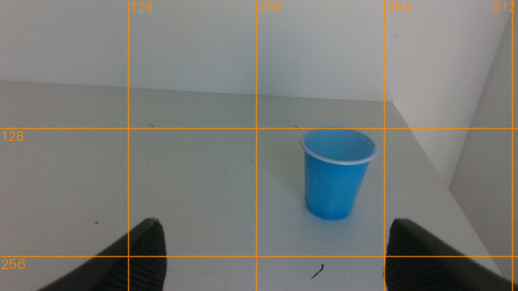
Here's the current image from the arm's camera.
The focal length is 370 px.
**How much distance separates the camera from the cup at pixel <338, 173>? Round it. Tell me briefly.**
Looks like 33 centimeters.

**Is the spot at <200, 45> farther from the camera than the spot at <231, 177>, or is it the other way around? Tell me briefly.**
The spot at <200, 45> is farther.

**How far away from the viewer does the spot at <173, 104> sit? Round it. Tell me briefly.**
Depth: 58 centimeters.

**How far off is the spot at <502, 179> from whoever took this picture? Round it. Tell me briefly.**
Estimated at 55 centimeters.

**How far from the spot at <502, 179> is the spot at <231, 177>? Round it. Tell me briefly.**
It comes to 42 centimeters.

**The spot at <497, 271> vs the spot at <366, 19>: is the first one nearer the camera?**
Yes

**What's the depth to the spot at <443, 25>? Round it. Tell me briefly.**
Around 57 centimeters.

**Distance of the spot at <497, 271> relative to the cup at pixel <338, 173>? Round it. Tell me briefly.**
Roughly 16 centimeters.

